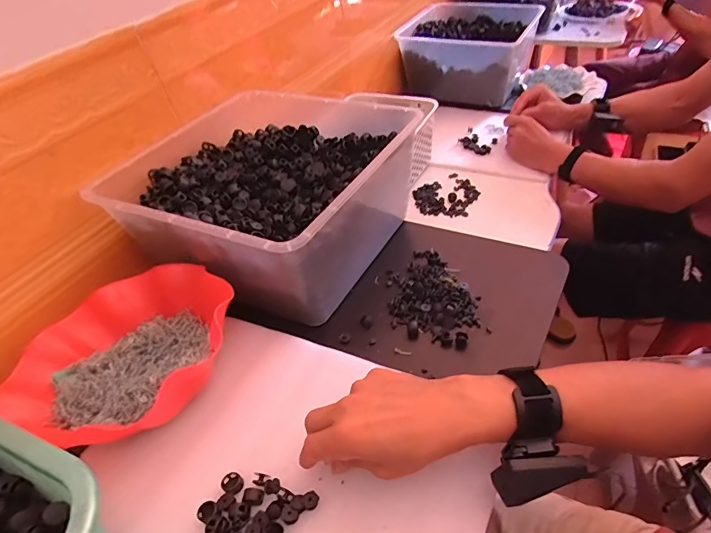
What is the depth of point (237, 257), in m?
0.485
